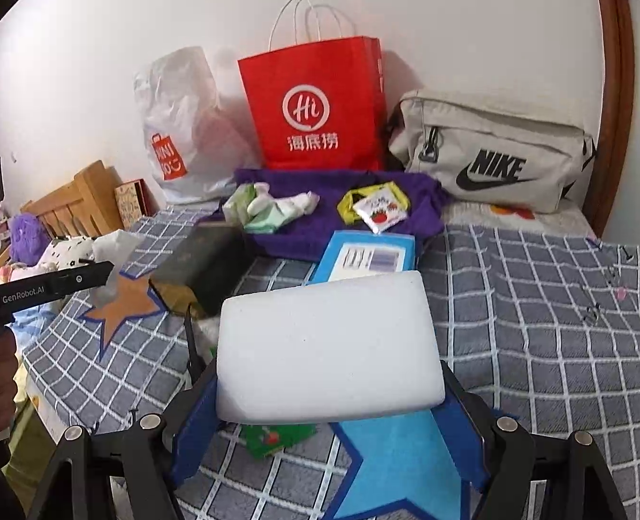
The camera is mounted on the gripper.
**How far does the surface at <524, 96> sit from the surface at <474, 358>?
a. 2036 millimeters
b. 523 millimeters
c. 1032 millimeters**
b. 523 millimeters

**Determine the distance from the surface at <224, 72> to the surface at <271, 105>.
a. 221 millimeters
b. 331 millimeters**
a. 221 millimeters

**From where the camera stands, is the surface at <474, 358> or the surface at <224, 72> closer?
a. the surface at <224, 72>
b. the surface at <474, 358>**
b. the surface at <474, 358>

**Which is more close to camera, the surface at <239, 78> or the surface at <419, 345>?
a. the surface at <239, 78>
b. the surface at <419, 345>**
b. the surface at <419, 345>

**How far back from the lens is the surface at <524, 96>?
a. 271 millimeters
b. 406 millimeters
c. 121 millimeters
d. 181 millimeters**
b. 406 millimeters

